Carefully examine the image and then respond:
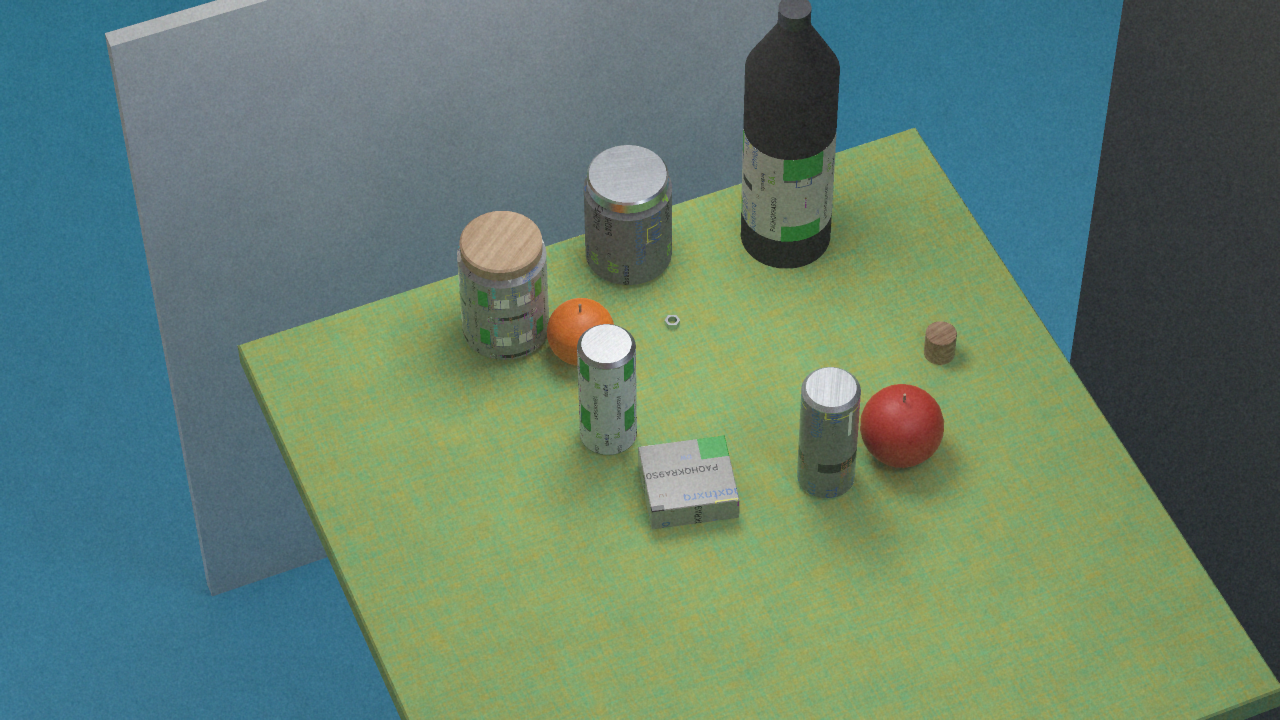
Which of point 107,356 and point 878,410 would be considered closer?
point 878,410

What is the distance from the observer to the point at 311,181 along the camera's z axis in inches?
139.13

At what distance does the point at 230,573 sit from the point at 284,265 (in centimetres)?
52.4

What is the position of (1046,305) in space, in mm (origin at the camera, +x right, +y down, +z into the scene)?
(525, -70, 4283)

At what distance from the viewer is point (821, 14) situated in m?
4.62

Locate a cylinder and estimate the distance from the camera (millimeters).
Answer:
(940, 343), 3117 millimeters

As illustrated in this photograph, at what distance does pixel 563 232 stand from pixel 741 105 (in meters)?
0.25

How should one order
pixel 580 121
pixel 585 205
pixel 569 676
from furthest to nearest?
pixel 580 121 > pixel 585 205 > pixel 569 676

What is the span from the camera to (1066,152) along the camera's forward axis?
175.29 inches

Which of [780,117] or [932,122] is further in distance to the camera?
[932,122]

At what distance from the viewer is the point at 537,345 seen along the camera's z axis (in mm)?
3145

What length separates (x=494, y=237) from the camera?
10.079 ft

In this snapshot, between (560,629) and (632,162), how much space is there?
47.3cm

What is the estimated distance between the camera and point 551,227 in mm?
3750

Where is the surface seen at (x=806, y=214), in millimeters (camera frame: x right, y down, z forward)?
(159, -139, 3161)

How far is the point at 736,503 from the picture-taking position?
9.874 ft

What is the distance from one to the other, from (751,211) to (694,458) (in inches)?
10.97

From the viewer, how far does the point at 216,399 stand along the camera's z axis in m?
3.73
